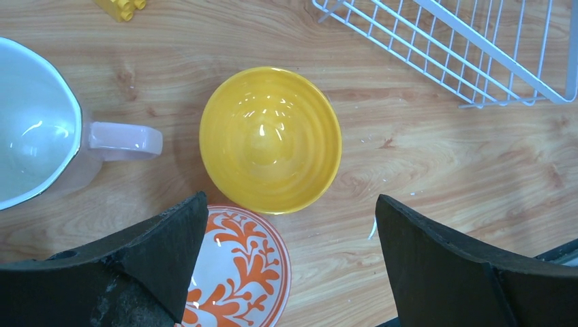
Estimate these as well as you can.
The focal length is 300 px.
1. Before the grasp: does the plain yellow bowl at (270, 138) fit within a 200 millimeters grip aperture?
yes
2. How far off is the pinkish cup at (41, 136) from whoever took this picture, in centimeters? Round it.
22
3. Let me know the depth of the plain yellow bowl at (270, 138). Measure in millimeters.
281
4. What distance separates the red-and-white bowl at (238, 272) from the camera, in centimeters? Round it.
26
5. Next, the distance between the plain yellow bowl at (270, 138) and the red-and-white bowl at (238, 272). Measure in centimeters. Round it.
13
